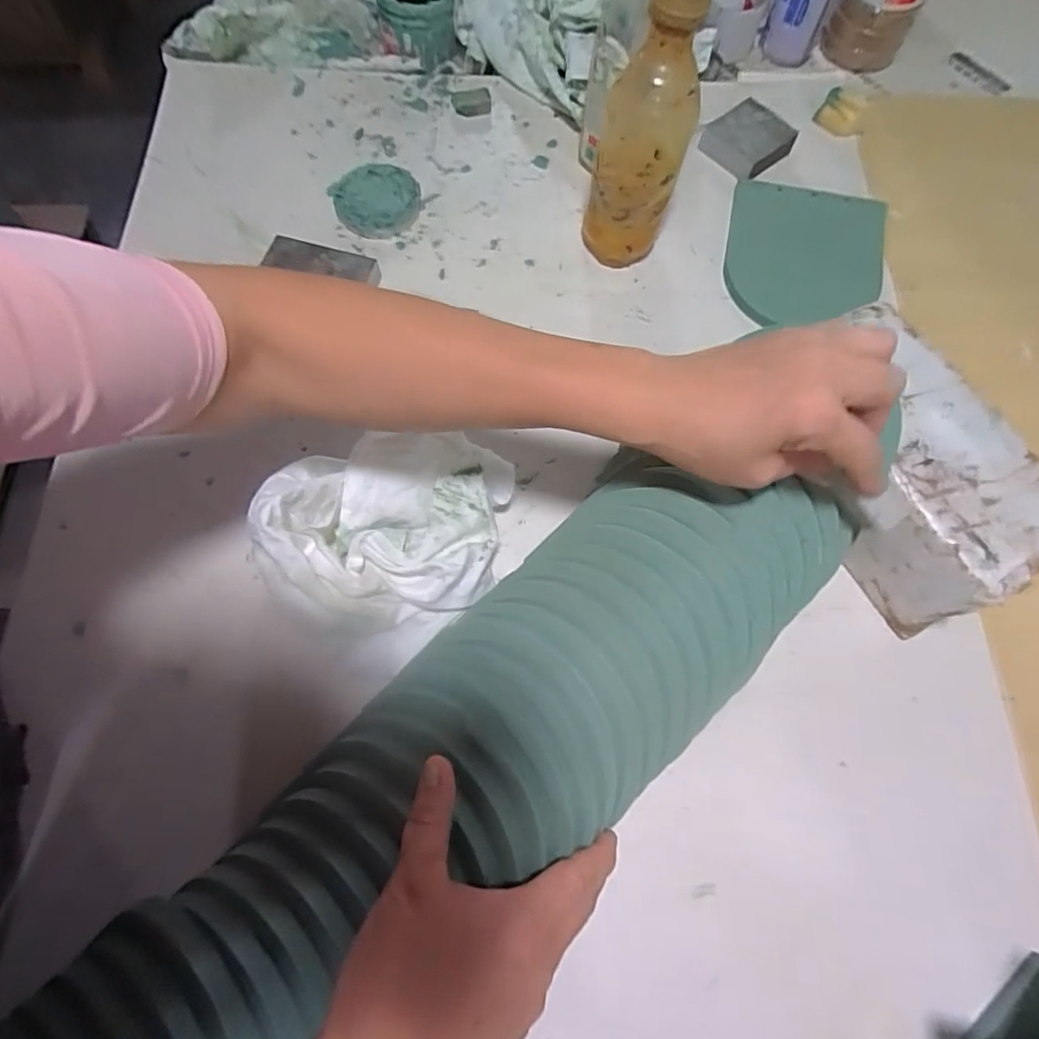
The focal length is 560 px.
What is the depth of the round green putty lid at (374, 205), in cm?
56.1
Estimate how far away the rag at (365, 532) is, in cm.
40.1
